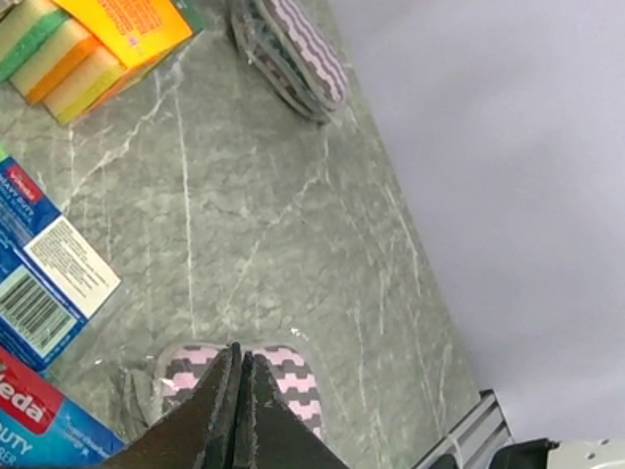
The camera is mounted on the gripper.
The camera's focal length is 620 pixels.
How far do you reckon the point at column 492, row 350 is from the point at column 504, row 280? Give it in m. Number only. 0.098
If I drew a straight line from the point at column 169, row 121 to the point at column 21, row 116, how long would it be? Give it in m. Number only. 0.141
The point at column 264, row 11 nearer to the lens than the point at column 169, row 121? Nope.
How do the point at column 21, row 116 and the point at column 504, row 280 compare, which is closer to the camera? point at column 21, row 116
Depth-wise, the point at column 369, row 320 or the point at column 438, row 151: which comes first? point at column 369, row 320
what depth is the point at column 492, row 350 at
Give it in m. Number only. 0.847
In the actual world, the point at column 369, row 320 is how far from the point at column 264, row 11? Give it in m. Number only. 0.331
